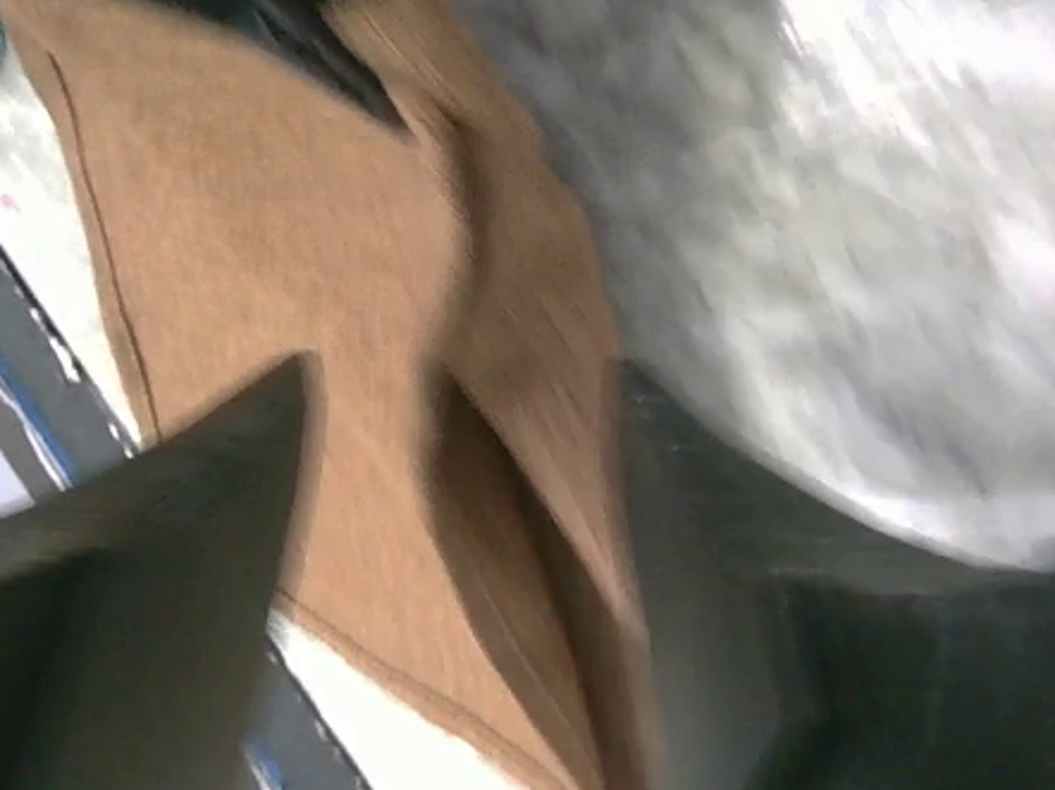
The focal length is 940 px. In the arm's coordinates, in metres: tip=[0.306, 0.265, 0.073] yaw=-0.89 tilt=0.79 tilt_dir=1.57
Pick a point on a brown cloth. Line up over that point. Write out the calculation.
Brown cloth: at (263, 223)
Going straight down, the gripper lands at: (646, 265)
Gap right in the image: about -0.116 m
Gap up in the image: about -0.017 m, ignoring height (the point only appears above the landing spot because of the viewpoint)
Image right, in the arm's axes = (cos(yaw), sin(yaw)) = (cos(-0.89), sin(-0.89)) = (0.629, -0.777)
Image up, in the arm's axes = (-sin(yaw), cos(yaw)) = (0.777, 0.629)
Move = gap right * image right + gap up * image up = -0.116 * (0.629, -0.777) + (-0.017) * (0.777, 0.629) = (-0.086, 0.079) m
Target = tip + move = (0.306, 0.265) + (-0.086, 0.079) = (0.220, 0.344) m
Distance to move = sqrt((-0.086)^2 + 0.079^2) = 0.117 m
Lined up already (within 0.02 m)? 0.117 >= 0.02, so no
